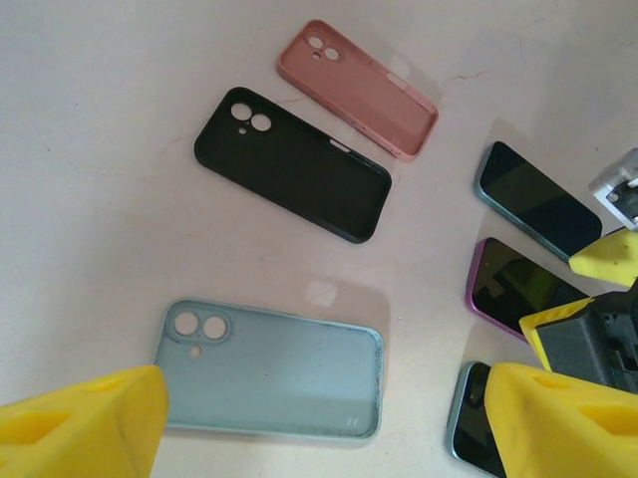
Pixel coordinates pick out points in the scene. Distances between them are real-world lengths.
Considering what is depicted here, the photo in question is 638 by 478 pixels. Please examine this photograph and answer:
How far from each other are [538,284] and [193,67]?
347 mm

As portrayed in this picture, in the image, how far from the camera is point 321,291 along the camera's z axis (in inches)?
11.21

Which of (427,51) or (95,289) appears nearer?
(95,289)

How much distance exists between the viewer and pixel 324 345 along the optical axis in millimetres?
272

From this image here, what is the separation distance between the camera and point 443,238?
336 millimetres

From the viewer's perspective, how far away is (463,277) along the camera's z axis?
0.330m

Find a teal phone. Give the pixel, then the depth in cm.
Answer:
(538, 197), 38.1 cm

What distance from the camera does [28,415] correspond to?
0.070 metres

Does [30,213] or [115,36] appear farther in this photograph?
[115,36]

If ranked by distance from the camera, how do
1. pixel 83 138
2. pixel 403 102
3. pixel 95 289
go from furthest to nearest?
1. pixel 403 102
2. pixel 83 138
3. pixel 95 289

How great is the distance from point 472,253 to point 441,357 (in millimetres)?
97

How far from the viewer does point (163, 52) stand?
1.010ft

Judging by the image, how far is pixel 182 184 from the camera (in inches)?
10.92

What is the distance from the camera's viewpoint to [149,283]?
249 mm

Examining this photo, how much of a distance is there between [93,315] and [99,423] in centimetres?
19.2

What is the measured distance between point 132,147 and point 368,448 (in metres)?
0.262

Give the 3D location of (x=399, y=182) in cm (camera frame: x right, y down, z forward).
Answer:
(6.9, -4.8, 34.1)

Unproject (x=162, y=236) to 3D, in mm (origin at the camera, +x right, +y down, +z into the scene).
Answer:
(-105, -1, 261)
